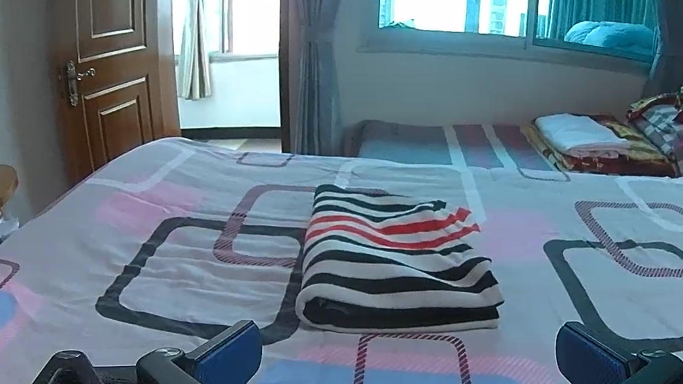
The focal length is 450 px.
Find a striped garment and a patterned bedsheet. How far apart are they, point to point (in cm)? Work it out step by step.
Striped garment: pixel (385, 261), depth: about 51.2 cm
Patterned bedsheet: pixel (181, 242), depth: about 58.8 cm
Difference across the image: about 30.0 cm
Depth difference = 58.8 - 51.2 = 7.6 cm
Straight-line distance = sqrt(difference across the image^2 + depth difference^2) = sqrt(30.0^2 + 7.6^2) = 30.9 cm
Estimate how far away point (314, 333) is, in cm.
46.3
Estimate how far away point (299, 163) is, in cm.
87.6
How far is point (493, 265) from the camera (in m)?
0.595
